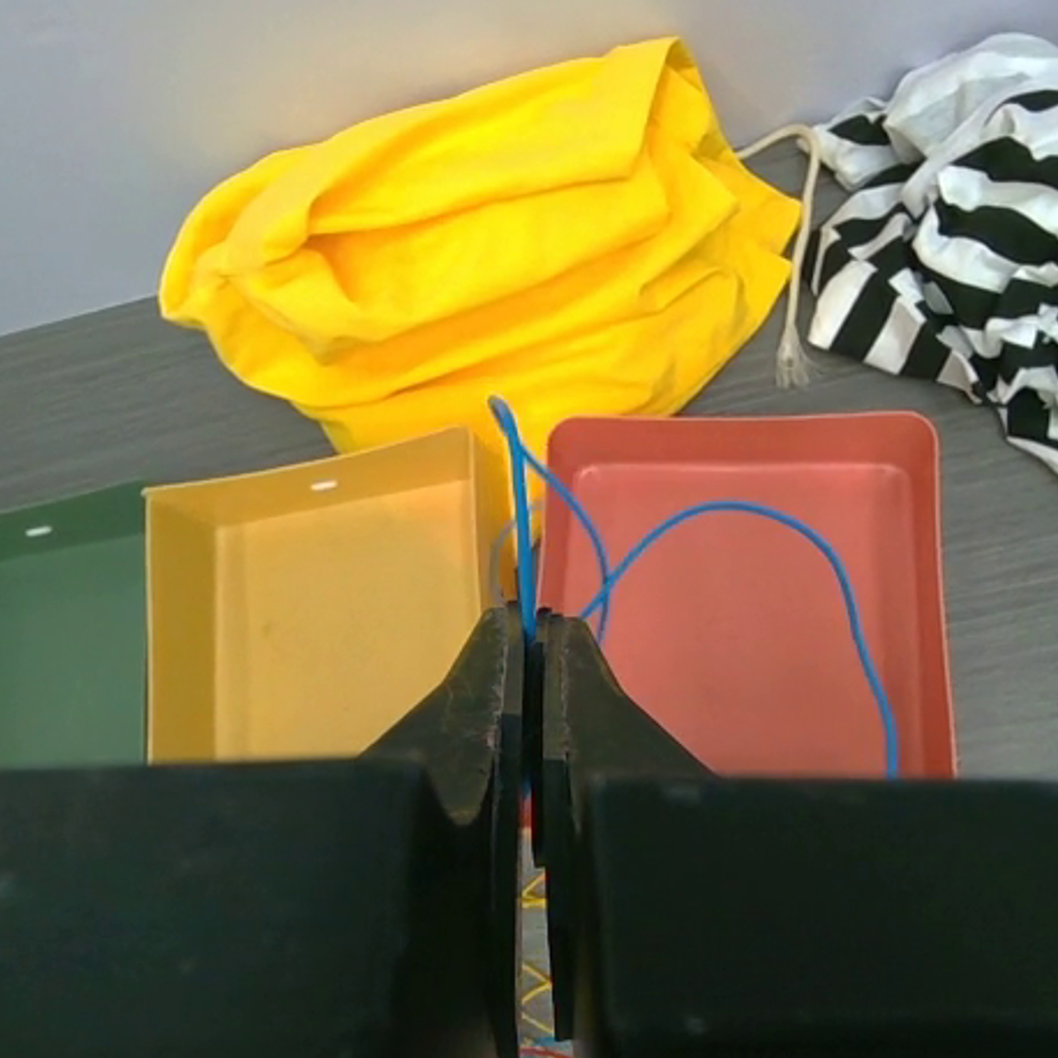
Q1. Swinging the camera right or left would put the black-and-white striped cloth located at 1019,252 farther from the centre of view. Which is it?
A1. Left

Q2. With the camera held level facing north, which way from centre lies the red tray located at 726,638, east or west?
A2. East

